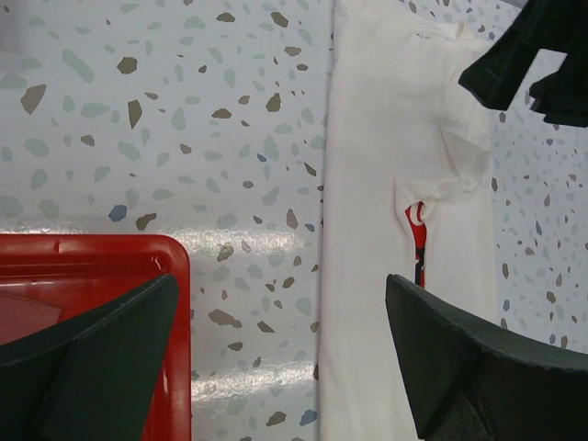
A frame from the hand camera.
Could you estimate how far the surface at x=311, y=265 is from the camera?
Around 36.1 cm.

What's the range from the camera to the surface at x=286, y=332?
Around 33.8 cm.

Compared to the surface at x=96, y=220, how much farther from the lens is the surface at x=367, y=58?
Around 14.6 cm.

